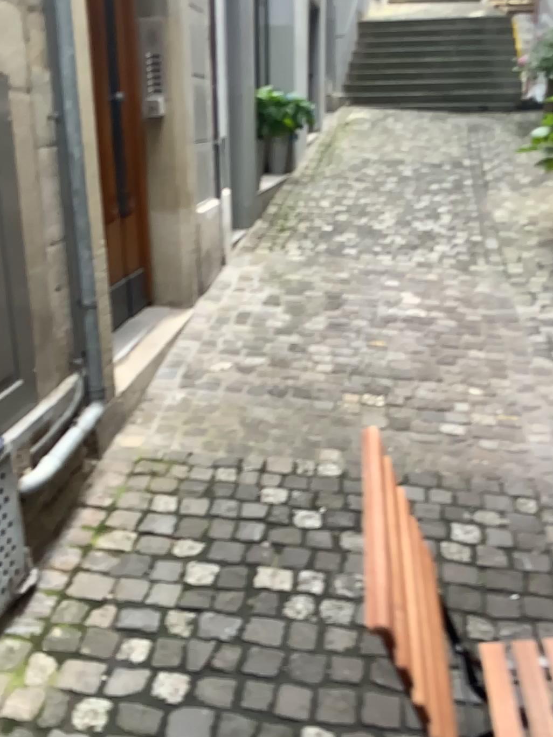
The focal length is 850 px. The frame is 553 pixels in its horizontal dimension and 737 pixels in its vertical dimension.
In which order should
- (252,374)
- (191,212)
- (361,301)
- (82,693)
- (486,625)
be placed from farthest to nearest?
(361,301) → (191,212) → (252,374) → (486,625) → (82,693)

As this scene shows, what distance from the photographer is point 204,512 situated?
2579 mm

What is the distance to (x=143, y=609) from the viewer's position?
7.09 ft

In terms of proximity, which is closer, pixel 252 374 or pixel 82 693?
pixel 82 693

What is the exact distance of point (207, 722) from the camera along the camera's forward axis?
1.83 metres

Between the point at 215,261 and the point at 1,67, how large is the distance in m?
2.53

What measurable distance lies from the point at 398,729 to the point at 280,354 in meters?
2.13

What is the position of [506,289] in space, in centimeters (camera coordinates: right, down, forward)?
(127, -43, 466)

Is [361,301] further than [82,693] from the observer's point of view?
Yes

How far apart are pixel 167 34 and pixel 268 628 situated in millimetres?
2862

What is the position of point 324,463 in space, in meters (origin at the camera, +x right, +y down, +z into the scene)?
(0.16, 0.32, 2.86)

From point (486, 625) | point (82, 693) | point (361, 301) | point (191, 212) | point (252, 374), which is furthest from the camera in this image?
point (361, 301)

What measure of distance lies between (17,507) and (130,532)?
41 cm

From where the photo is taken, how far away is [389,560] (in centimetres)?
110

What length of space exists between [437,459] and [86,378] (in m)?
1.22

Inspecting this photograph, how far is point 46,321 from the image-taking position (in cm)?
241

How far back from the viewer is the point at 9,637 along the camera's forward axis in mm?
2036

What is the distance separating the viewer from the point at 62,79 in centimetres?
246

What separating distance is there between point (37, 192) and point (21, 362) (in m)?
0.48

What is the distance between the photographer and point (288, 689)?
75.6 inches

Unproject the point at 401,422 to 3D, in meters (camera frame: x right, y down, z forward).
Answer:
(0.47, 0.20, 3.17)

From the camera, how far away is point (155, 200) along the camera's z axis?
13.3 ft

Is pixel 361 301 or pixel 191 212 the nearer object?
pixel 191 212
